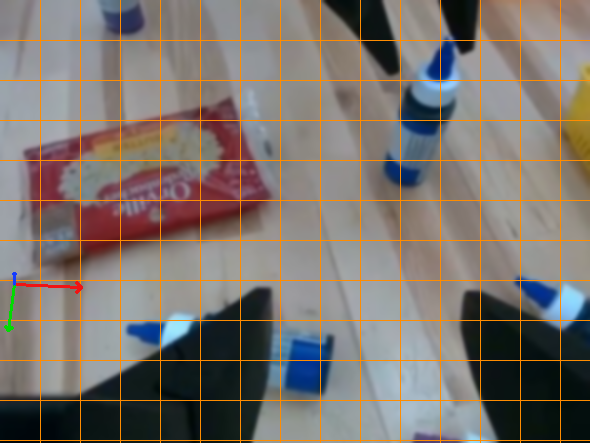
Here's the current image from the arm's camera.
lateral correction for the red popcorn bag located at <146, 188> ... Left
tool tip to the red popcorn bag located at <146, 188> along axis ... 214 millimeters
